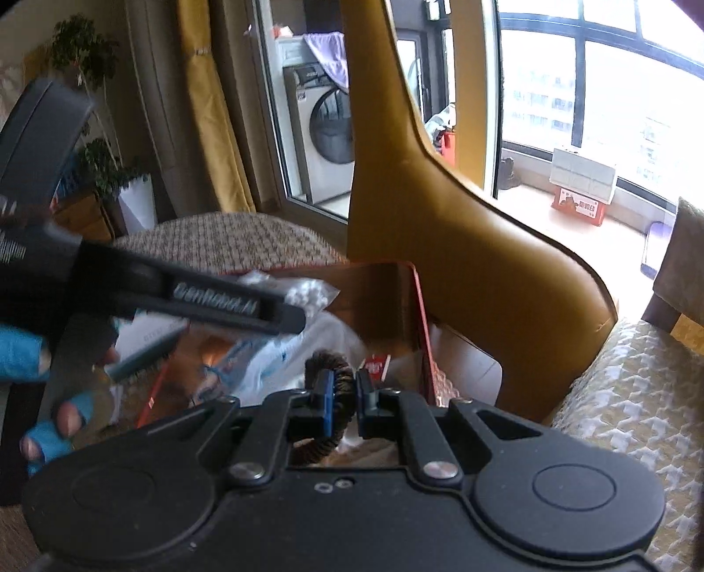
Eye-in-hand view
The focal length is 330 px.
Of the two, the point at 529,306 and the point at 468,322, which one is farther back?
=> point at 468,322
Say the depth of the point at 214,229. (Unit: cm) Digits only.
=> 52.1
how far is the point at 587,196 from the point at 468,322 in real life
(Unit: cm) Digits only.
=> 157.3
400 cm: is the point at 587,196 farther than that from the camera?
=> Nope.
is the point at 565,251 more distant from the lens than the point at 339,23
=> Nope.
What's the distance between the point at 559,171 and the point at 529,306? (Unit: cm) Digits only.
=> 159.3
